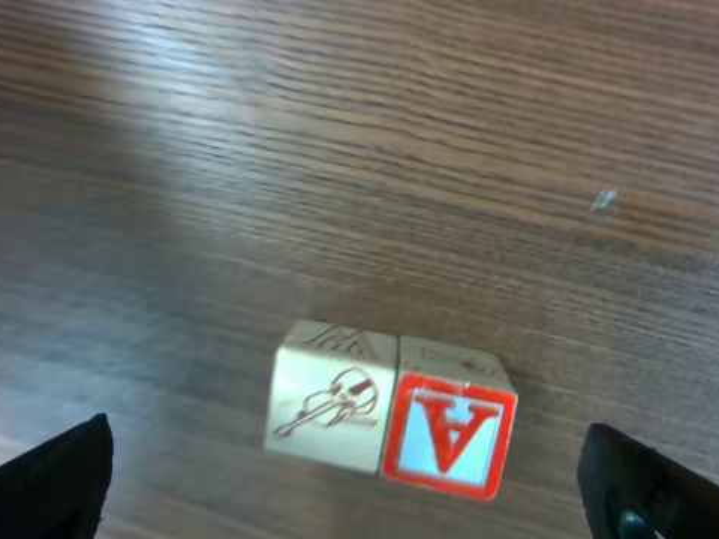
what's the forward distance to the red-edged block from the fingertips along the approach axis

I'd say 2.5 centimetres.

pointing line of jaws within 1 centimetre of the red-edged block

No.

